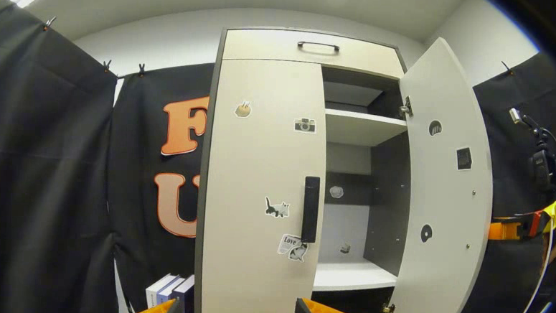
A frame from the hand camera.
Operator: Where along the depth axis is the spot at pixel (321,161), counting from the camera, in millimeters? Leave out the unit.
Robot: 482
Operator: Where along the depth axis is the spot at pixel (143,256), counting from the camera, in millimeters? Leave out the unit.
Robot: 894
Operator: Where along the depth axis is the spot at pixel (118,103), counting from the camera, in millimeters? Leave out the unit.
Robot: 1003
